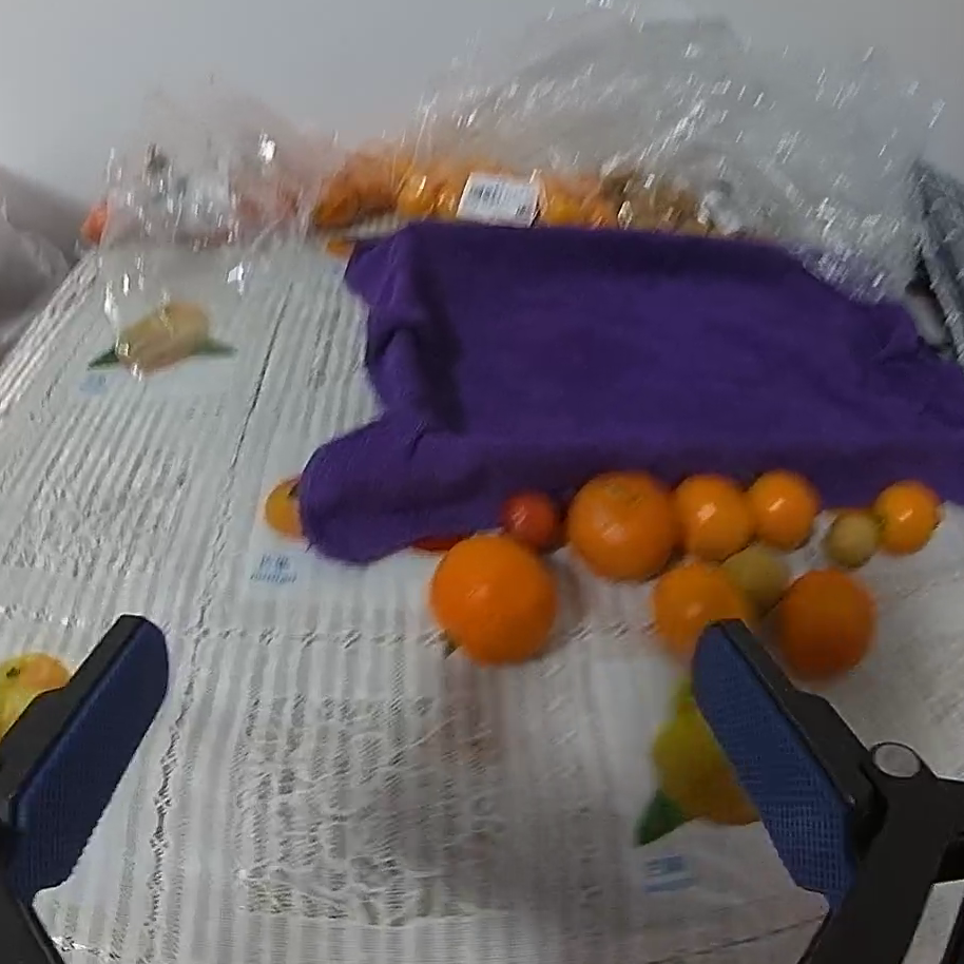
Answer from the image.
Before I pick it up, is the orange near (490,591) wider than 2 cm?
yes
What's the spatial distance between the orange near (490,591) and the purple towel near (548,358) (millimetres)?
about 176 mm
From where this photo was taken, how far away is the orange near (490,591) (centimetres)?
about 19.1 cm
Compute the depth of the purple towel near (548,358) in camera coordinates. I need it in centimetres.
about 33.7 cm
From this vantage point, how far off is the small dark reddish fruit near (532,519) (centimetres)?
about 23.6 cm
